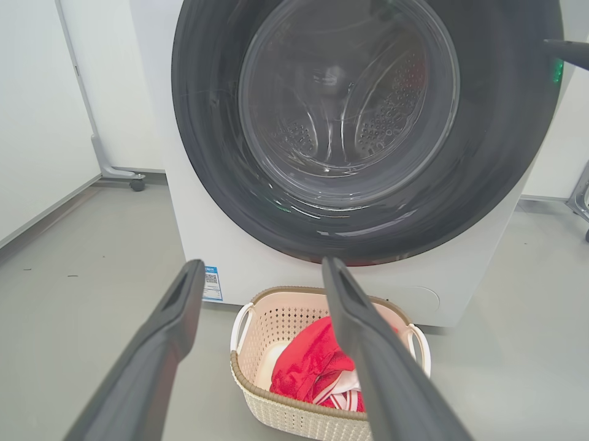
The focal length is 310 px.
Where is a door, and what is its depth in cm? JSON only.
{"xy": [497, 152], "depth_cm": 36.1}
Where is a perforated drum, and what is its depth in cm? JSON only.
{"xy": [381, 123], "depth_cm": 45.6}
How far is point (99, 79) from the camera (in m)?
1.023
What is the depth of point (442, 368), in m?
0.554
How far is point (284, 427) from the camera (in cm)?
42.9
